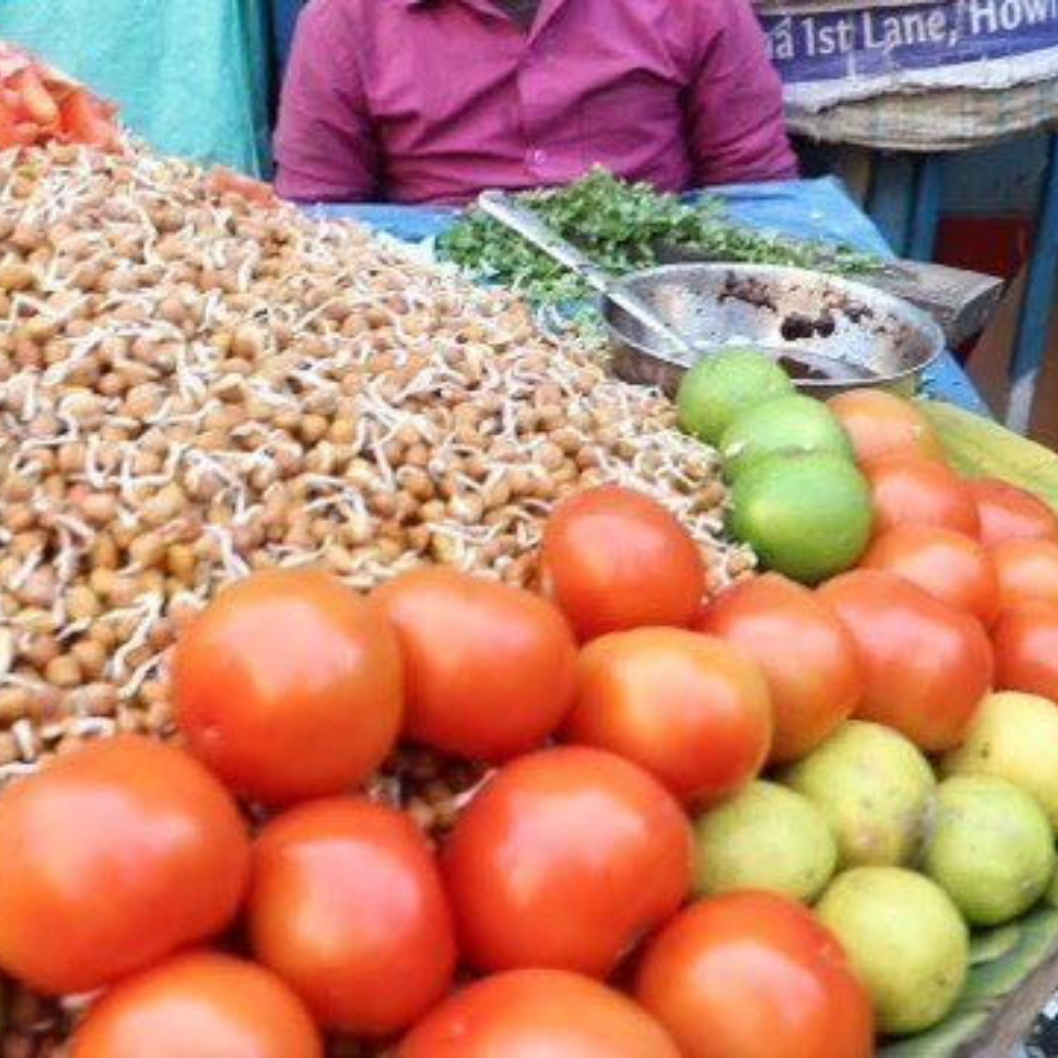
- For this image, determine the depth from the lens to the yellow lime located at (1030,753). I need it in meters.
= 0.713
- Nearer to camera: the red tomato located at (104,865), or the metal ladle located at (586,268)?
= red tomato
